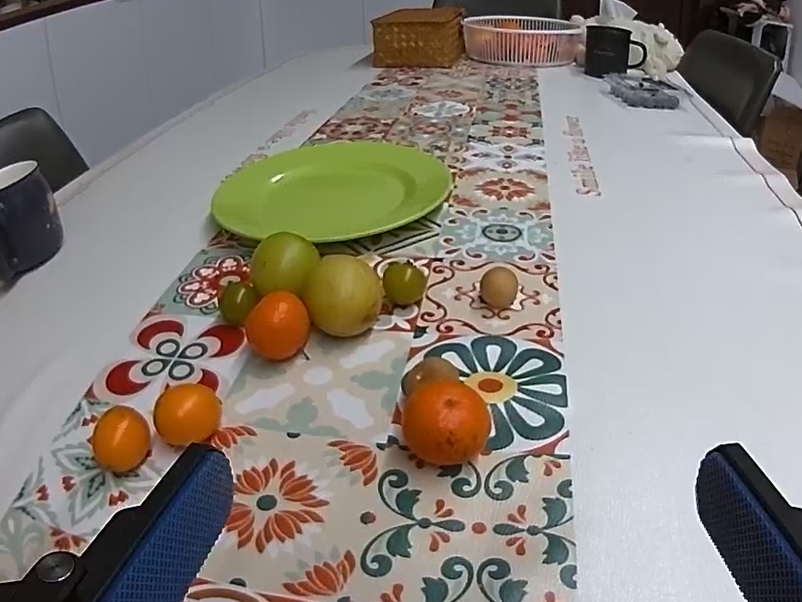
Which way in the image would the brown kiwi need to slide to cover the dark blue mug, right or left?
left
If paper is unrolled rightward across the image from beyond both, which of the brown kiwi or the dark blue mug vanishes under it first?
the dark blue mug
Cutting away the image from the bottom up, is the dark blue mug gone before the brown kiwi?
no
